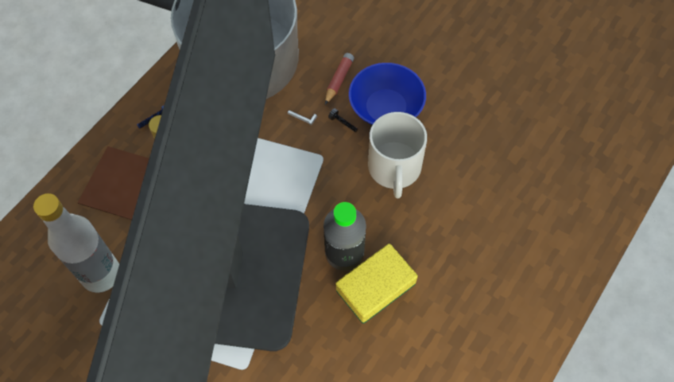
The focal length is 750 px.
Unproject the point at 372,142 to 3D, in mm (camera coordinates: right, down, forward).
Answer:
(52, -71, 1118)

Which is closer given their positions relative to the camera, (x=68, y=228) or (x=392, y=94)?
(x=68, y=228)

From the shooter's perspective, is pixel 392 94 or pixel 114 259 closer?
pixel 114 259

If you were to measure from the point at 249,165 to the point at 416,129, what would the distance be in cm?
27.7

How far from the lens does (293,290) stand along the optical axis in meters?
1.09

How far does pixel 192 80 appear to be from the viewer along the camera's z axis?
70.1 centimetres

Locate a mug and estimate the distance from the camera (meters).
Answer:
(397, 144), 1.214 meters

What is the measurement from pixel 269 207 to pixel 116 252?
0.783ft

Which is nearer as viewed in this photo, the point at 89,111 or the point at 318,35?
the point at 318,35

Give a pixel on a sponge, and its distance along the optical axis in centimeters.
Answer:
[376, 283], 107.4 centimeters

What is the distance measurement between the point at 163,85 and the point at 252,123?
32.2cm

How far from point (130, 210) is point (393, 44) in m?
0.52

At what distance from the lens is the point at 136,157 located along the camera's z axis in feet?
3.96

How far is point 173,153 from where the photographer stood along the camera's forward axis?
66.6 cm

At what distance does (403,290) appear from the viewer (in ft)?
3.56

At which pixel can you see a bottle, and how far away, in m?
(77,245), 0.977 m

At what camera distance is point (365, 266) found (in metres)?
1.09

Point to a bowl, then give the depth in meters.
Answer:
(386, 91), 1.260 meters

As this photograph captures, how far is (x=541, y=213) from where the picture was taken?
1161 mm

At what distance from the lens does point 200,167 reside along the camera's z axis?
768 millimetres

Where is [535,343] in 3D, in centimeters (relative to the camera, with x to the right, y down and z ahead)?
(28.1, 21.6, 106.8)
